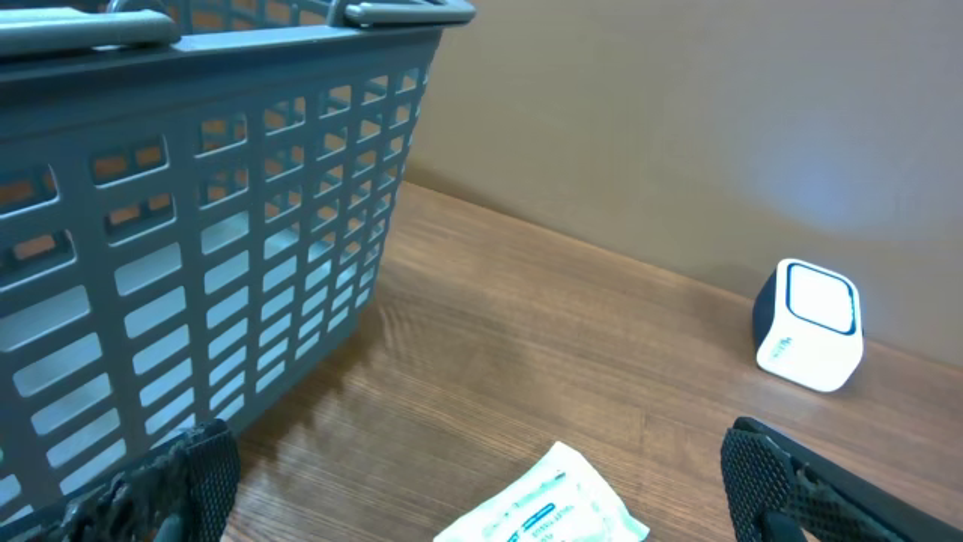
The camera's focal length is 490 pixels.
1. Would the gripper have to move left or right to meet the grey-blue plastic lattice basket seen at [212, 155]?
left
2. What is the depth gap between the gripper fingertips and the grey-blue plastic lattice basket, along the approach direction only?
11.7 cm
3. In camera terms, does the TCP go up or down to point at the grey-blue plastic lattice basket?
up
